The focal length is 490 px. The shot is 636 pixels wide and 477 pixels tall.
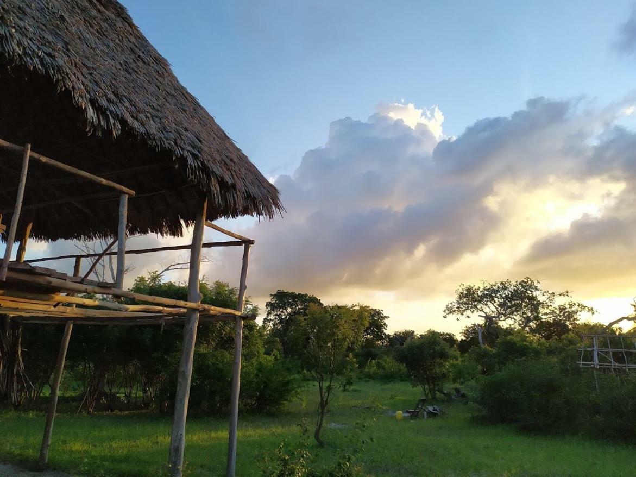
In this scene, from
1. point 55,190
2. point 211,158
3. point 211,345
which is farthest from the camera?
point 211,345

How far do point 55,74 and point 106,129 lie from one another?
60 centimetres

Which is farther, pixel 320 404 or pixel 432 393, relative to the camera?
pixel 432 393

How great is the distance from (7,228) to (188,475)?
15.3ft

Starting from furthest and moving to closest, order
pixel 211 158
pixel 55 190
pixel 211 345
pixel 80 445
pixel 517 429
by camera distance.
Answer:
pixel 211 345, pixel 517 429, pixel 80 445, pixel 55 190, pixel 211 158

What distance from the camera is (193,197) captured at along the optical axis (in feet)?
20.5

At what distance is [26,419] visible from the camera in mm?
10586

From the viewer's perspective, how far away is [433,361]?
54.1 ft

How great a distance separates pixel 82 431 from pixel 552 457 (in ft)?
27.8

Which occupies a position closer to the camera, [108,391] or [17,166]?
[17,166]

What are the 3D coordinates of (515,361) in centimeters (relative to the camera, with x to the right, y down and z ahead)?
(547, 339, 1356)

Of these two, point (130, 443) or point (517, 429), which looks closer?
point (130, 443)

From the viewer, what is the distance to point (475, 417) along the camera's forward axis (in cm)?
1248

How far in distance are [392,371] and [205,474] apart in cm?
1977

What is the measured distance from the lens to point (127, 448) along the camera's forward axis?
25.5 ft

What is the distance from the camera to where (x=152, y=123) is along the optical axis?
4.78 m

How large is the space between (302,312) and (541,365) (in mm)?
23310

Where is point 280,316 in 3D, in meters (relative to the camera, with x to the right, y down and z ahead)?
(-2.74, 5.69, 35.78)

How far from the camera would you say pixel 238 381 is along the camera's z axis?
6.46 m

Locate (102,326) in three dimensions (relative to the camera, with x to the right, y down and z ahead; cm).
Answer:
(-556, 228, 1264)

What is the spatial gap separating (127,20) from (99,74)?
265cm

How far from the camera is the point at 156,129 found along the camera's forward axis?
4746mm

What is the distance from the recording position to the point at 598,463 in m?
7.65
